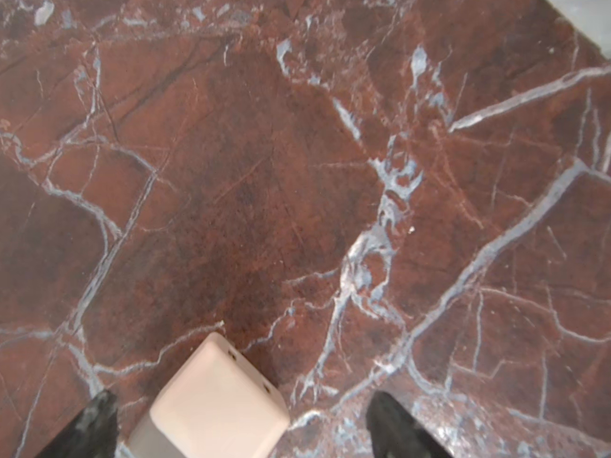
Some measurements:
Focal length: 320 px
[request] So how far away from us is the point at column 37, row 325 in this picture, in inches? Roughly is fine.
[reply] 5
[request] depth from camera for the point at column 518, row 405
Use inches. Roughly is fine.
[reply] 6
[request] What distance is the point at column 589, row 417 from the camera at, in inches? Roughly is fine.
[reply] 6
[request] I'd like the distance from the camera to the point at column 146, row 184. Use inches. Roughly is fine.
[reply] 5
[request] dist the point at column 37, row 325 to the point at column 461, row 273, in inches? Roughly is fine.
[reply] 7
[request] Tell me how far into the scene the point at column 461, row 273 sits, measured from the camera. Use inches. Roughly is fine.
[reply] 6
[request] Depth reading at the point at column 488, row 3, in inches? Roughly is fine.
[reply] 7
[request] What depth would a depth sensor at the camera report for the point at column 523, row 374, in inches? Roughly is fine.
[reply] 6
